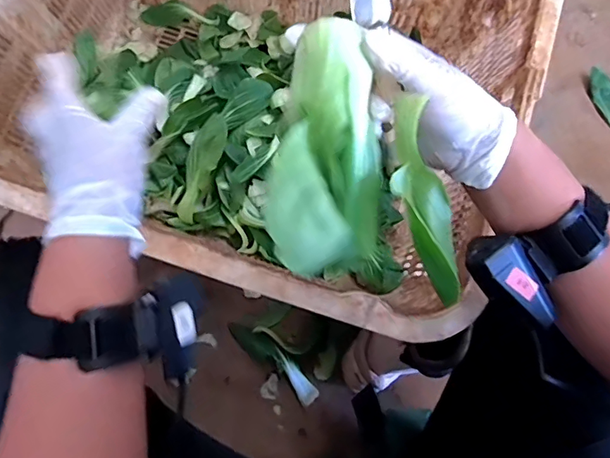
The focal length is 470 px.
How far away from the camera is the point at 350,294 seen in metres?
0.43

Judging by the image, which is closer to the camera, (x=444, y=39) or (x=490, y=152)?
(x=490, y=152)

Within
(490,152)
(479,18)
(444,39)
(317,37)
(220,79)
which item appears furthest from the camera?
(220,79)

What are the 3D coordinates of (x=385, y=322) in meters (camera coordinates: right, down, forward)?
(0.071, 0.080, 0.421)

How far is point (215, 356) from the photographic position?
760mm

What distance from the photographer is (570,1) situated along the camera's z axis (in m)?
0.84

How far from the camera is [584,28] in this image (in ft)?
2.74

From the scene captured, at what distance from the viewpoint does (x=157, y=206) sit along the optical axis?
2.424ft

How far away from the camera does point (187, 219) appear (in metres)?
0.73

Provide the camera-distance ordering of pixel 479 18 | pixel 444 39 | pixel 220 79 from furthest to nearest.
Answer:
pixel 220 79, pixel 444 39, pixel 479 18

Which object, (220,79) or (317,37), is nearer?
(317,37)

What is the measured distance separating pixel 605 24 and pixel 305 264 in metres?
0.91

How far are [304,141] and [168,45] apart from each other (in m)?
0.65

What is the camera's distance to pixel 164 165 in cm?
71.8

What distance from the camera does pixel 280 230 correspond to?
250 millimetres

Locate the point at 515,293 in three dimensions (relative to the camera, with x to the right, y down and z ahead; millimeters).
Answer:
(135, 40, 302)

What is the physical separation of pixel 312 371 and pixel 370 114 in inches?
21.68

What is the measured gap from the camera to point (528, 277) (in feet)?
0.99

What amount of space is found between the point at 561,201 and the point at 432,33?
466 mm

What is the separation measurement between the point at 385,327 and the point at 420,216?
15.2 centimetres

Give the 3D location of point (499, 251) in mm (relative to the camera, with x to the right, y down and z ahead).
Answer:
(123, 13, 297)

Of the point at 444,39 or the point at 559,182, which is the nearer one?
the point at 559,182

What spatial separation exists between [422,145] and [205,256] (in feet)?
0.71
